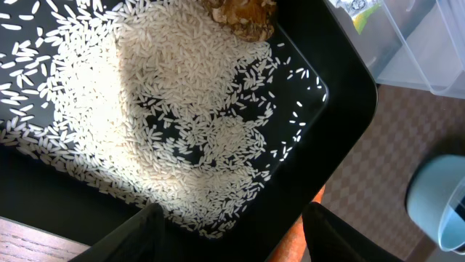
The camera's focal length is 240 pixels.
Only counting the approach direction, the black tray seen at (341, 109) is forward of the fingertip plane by 115mm.
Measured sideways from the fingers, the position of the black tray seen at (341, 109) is 91mm to the right.
